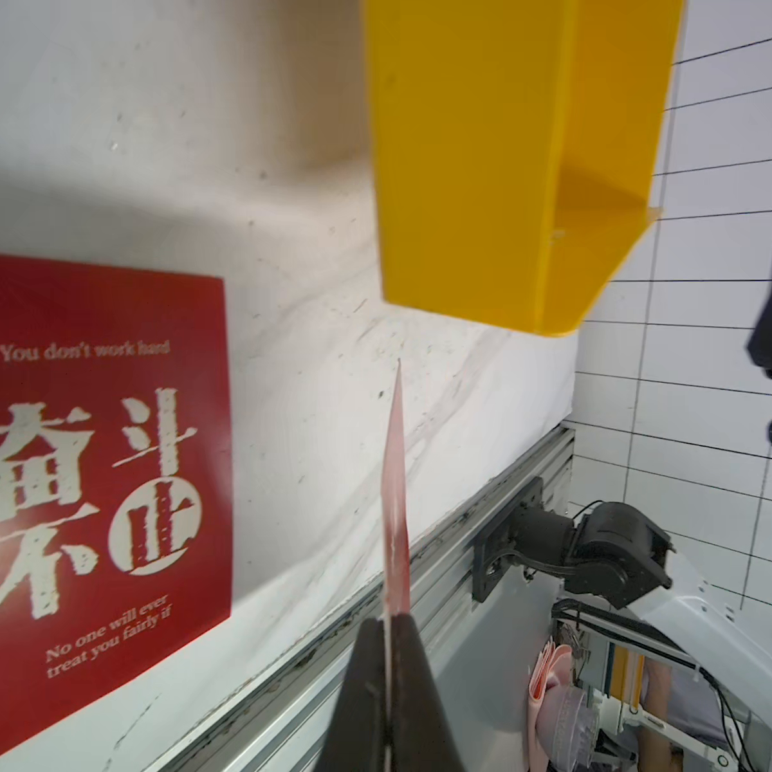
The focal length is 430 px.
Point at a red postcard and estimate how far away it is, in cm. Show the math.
Location: (39, 376)
Edge pixels: (28, 259), (88, 702)
Size in pixels = sqrt((88 - 28)^2 + (702 - 259)^2) = 447 px
Real size: about 13.8 cm
Distance from the camera = focal length * real size / size in pixels = 430 * 13.8 / 447 = 13.3 cm
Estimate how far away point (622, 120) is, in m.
0.24
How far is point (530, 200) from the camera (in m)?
0.11
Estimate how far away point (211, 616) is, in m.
0.19
